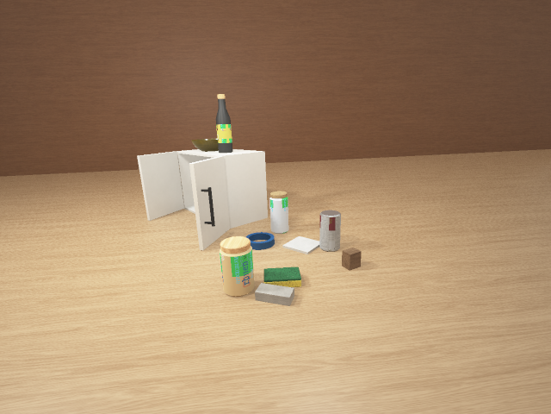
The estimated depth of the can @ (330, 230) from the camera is 88 cm.
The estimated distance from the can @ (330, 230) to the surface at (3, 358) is 79 cm.
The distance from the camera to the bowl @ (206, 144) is 124 cm.
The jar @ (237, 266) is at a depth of 65 cm.
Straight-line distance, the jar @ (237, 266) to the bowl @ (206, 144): 75 cm.
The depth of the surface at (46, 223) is 129 cm.
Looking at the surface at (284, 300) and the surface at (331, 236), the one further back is the surface at (331, 236).
